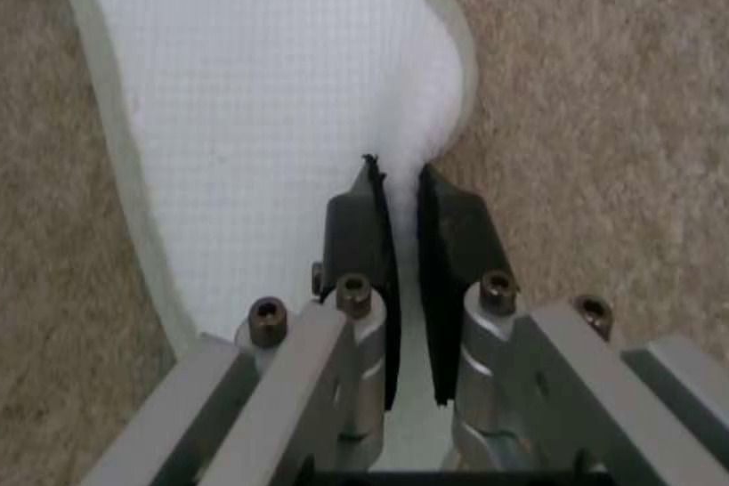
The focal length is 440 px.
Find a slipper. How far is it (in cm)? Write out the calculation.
Pixel: (271, 91)
Edges: (121, 200), (474, 93)
Apparent size = √((474 - 121)² + (200 - 93)²) = 369 px
Physical size ≈ 12.4 cm
Distance = focal length × physical size / apparent size = 440 × 12.4 / 369 = 14.8 cm
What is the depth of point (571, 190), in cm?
14.9
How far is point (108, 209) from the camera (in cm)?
14.9
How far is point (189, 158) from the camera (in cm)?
14.8
